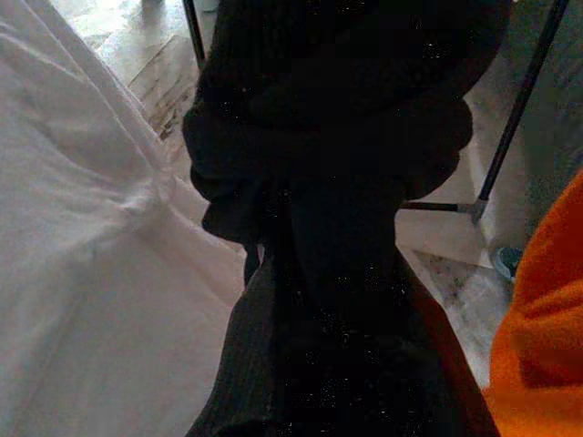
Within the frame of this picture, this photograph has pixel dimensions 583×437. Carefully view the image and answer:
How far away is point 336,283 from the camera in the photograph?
0.204 feet

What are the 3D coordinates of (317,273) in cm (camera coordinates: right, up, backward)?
(0.4, -1.0, -6.2)

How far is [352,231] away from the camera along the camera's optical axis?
6.3 cm

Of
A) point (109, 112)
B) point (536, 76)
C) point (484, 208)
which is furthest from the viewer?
point (484, 208)

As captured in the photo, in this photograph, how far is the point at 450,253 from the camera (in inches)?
31.93

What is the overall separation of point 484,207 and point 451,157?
0.847 m

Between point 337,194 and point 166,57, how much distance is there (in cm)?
113.5

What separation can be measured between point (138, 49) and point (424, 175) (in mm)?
1201

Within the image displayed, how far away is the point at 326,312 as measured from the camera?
6.0 cm

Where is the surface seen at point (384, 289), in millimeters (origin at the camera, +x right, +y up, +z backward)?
(16, -13, -63)

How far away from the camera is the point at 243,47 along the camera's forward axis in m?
0.061

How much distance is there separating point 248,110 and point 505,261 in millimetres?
840

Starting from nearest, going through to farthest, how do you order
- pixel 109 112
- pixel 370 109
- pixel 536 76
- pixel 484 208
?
pixel 370 109 → pixel 109 112 → pixel 536 76 → pixel 484 208

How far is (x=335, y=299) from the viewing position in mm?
62

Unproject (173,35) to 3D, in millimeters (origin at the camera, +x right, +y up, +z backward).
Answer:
(-353, 523, -1069)

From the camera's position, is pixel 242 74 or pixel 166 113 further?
pixel 166 113

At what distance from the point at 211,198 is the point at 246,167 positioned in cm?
2.1

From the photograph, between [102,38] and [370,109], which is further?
[102,38]

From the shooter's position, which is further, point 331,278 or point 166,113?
point 166,113

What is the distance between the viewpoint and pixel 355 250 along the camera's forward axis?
0.208 ft

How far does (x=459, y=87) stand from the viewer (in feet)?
0.200

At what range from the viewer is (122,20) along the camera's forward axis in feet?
3.669

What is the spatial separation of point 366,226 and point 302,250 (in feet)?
0.039
